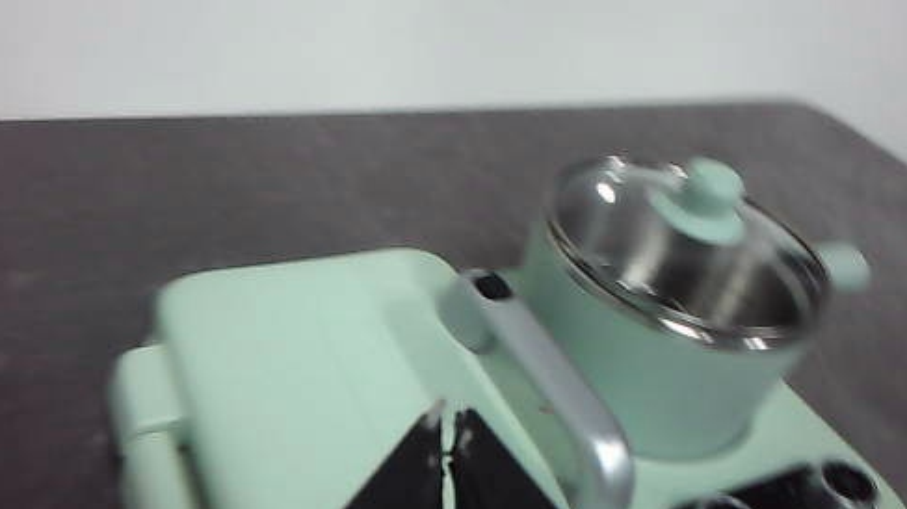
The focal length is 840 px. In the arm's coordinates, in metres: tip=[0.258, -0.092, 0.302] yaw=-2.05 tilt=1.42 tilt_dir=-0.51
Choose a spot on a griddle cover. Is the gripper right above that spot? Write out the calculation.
Griddle cover: pixel (307, 405)
Where the gripper would land: below the image
Error right in the image ≈ -0.032 m
Error up in the image ≈ 0.199 m
Image right, in the arm's axes = (cos(yaw), sin(yaw)) = (cos(-2.05), sin(-2.05)) = (-0.461, -0.887)
Image up, in the arm's axes = (-sin(yaw), cos(yaw)) = (0.887, -0.461)
Move = error right · image right + error up · image up = -0.032 · (-0.461, -0.887) + 0.199 · (0.887, -0.461) = (0.191, -0.063) m
Goal = tip + move = (0.258, -0.092) + (0.191, -0.063) = (0.449, -0.155) m
Distance to move = √(0.191² + (-0.063)²) = 0.201 m
Lined up (within 0.02 m)? 0.201 ≥ 0.02, so no
